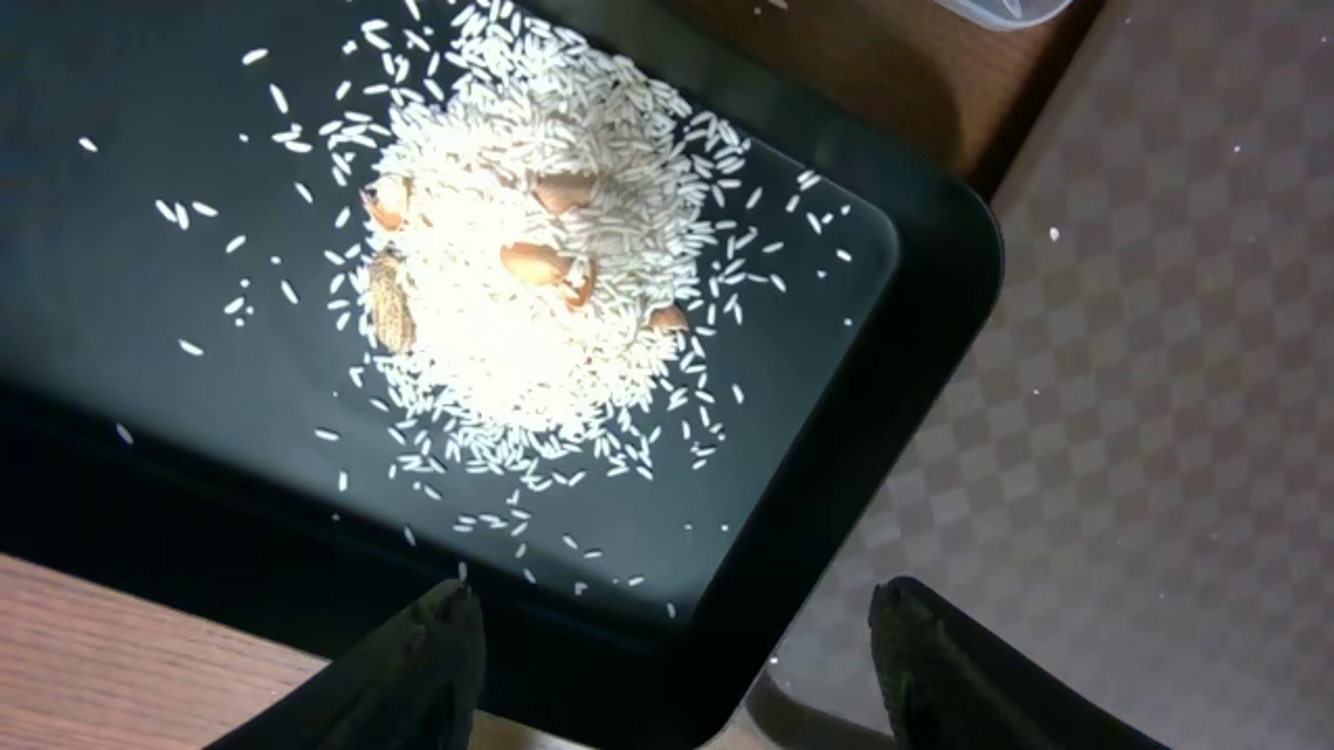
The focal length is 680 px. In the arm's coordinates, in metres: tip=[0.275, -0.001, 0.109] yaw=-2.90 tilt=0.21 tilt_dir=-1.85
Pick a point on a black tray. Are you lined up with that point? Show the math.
Black tray: at (159, 519)
Where the gripper would land: (629, 386)
Offset right in the picture ≈ -0.134 m
Offset up in the picture ≈ -0.033 m
Picture right, in the arm's axes = (cos(yaw), sin(yaw)) = (cos(-2.90), sin(-2.90)) = (-0.971, -0.239)
Picture up, in the arm's axes = (-sin(yaw), cos(yaw)) = (0.239, -0.971)
Move = offset right · picture right + offset up · picture up = -0.134 · (-0.971, -0.239) + (-0.033) · (0.239, -0.971) = (0.122, 0.064) m
Goal = tip + move = (0.275, -0.001) + (0.122, 0.064) = (0.397, 0.063) m
Distance to move = √(0.122² + 0.064²) = 0.138 m
Lined up (within 0.02 m)? 0.138 ≥ 0.02, so no
